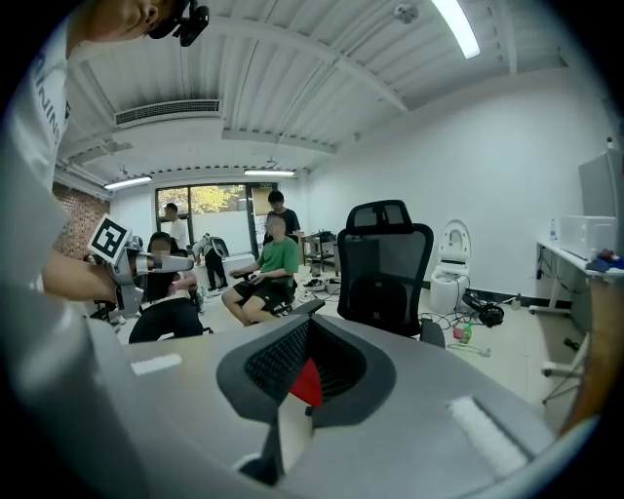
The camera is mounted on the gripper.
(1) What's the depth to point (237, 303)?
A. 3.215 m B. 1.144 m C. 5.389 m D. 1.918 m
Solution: B. 1.144 m
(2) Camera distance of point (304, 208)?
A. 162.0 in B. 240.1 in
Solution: A. 162.0 in
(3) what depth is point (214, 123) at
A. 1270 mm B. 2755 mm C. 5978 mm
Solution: A. 1270 mm
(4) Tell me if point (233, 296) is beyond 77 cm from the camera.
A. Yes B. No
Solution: A. Yes
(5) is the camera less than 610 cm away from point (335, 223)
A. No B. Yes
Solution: B. Yes
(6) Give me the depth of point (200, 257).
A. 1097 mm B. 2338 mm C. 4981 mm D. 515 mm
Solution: B. 2338 mm
